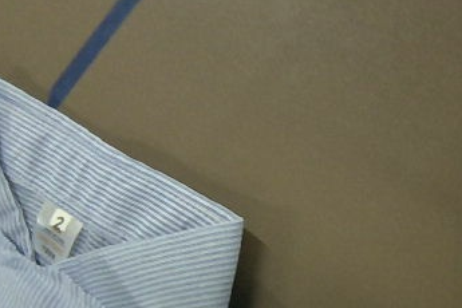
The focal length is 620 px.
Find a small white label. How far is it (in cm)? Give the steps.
Position in the image: (56, 226)
Edges: (41, 259), (64, 210)
Size in pixels = √((64 - 41)² + (259 - 210)²) = 54 px
Physical size ≈ 2.4 cm
Depth = focal length × physical size / size in pixels = 620 × 2.4 / 54 = 27.6 cm
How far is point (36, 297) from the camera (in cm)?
26.1
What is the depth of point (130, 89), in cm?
27.9
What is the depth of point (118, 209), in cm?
26.0
